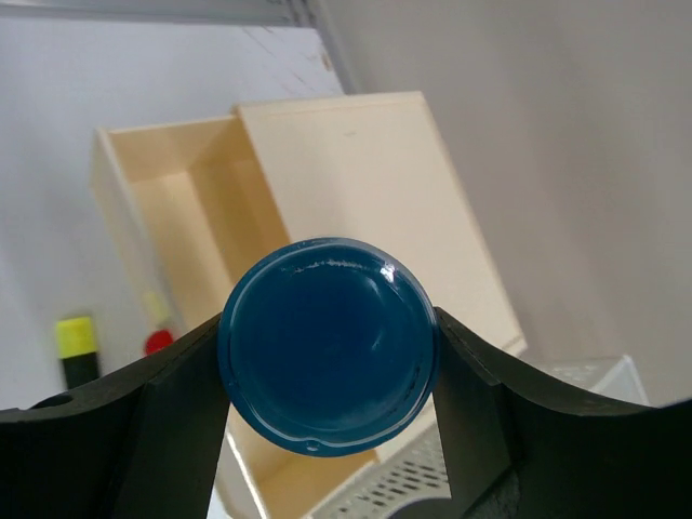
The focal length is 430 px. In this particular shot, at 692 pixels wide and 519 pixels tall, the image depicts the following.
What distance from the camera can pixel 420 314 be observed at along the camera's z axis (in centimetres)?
12.2

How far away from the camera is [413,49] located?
562mm

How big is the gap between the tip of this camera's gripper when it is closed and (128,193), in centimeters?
12.7

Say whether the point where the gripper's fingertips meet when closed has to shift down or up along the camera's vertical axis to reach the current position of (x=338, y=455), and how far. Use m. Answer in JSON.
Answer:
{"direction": "down", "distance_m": 0.035}

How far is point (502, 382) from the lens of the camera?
82 millimetres

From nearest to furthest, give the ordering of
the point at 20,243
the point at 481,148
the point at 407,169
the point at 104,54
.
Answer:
the point at 407,169 < the point at 20,243 < the point at 104,54 < the point at 481,148

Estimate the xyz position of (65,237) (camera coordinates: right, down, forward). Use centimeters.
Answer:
(-26.3, -2.3, 39.3)

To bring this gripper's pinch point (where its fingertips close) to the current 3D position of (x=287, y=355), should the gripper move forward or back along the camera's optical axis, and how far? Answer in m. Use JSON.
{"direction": "back", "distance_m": 0.029}

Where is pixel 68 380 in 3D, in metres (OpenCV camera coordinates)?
(-0.238, 0.100, 0.359)

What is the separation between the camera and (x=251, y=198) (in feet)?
1.04

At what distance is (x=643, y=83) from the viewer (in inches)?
15.31

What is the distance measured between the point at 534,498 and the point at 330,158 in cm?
24.3

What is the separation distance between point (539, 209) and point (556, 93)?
0.419ft

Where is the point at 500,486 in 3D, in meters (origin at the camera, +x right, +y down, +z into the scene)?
(0.027, 0.040, 0.075)

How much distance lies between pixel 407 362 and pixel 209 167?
0.793ft

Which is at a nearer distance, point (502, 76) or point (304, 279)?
point (304, 279)

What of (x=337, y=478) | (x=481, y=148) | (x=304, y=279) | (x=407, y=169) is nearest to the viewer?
(x=304, y=279)

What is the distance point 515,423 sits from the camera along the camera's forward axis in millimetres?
69

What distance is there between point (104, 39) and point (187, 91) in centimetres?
9.5

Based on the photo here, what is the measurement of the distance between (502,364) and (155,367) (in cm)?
7.6

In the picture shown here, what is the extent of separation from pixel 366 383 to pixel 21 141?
0.43 metres

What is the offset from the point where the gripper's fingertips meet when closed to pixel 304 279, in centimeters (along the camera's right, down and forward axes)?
(-0.7, -1.4, -2.9)

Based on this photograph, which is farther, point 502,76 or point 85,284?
point 502,76

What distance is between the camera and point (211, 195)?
0.31 metres

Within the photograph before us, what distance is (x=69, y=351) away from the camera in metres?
0.36

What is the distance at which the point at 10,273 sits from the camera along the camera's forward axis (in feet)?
1.19

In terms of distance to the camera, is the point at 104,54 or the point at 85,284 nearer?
the point at 85,284
